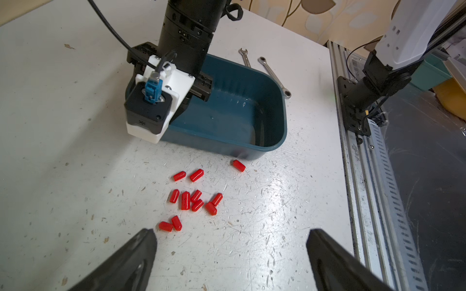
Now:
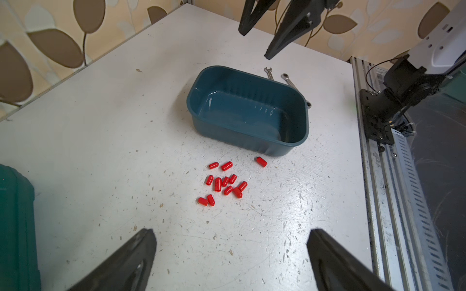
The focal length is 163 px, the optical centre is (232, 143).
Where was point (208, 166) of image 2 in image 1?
[172, 178]
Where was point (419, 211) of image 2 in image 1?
[394, 203]
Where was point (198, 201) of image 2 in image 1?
[159, 226]
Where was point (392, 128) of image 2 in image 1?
[368, 118]
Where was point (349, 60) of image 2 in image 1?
[325, 44]
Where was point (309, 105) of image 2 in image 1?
[289, 94]
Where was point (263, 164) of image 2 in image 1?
[241, 168]
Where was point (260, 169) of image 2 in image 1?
[238, 175]
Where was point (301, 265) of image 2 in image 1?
[287, 286]
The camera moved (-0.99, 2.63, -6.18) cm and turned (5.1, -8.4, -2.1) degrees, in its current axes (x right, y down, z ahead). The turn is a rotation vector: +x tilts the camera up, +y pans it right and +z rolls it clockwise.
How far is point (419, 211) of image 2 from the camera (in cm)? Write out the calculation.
Match in image 1: (394, 203)
Lens distortion: small
Without the rotation = (394, 203) rotated by (-5.1, 8.4, 2.1) degrees = (456, 241)
Disparity in x = 456 - 419 = 37 px
Pixels from centre = 456 - 232 = 224 px
Depth = (focal length * move right - pixels from centre * move ahead) / disparity = (163 * (-0.99) - 224 * (-6.18)) / 37 = (-161.37 - (-1384.32)) / 37 = 1222.95 / 37 = 33.1 cm
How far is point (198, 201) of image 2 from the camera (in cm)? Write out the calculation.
Match in image 1: (159, 226)
Lens distortion: small, but non-square pixels can throw off triangulation
Depth ~ 27.4 cm
